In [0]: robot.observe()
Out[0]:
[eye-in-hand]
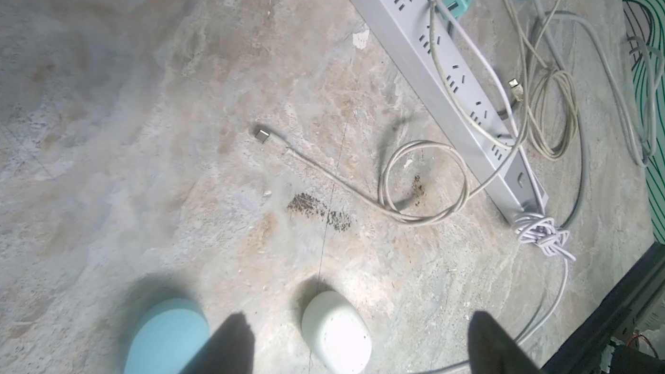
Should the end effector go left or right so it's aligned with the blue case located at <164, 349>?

left

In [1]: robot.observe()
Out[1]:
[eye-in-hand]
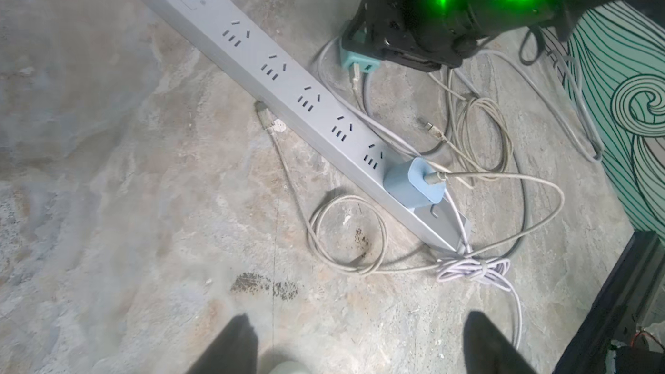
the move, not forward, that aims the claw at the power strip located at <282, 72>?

left by 7.3 cm, up by 0.4 cm

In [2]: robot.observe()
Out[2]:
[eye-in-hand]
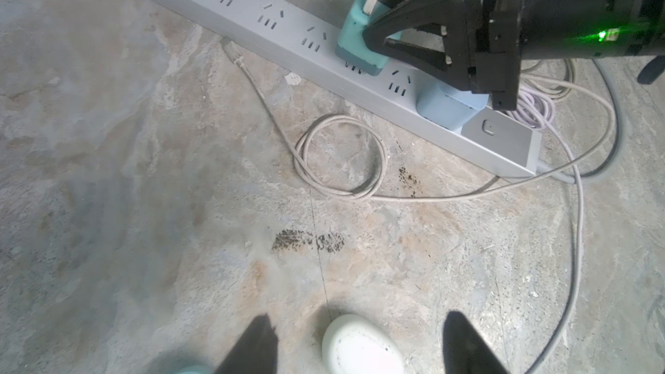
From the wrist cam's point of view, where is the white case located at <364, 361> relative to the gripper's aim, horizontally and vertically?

right by 0.4 cm, down by 13.3 cm

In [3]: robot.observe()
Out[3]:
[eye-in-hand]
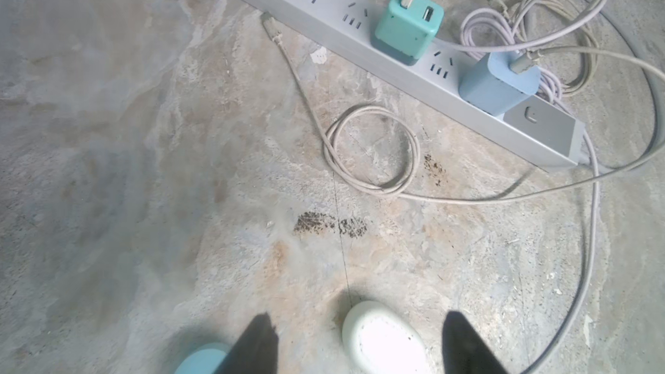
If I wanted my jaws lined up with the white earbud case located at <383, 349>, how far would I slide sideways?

right by 1.7 cm

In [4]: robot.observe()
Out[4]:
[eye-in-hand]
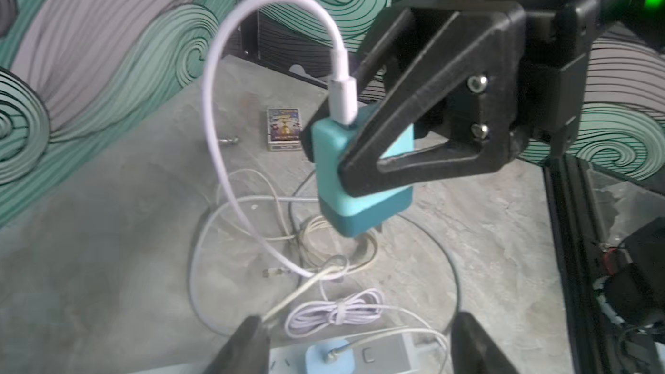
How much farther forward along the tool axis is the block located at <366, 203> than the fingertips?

4.1 cm

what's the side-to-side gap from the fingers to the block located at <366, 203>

right by 0.4 cm

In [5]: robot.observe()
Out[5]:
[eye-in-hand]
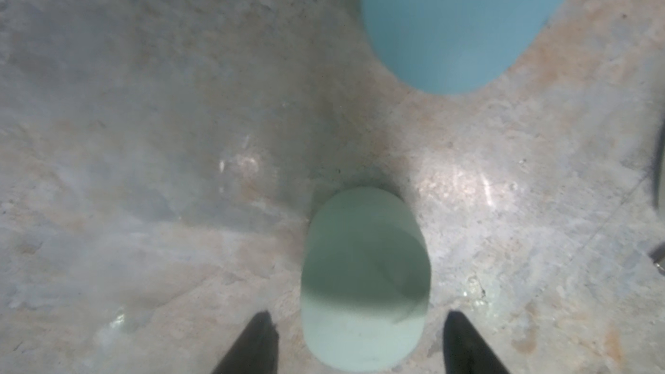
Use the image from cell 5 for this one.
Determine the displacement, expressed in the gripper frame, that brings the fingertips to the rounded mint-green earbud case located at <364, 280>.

right by 0.2 cm, up by 1.2 cm, forward by 0.4 cm

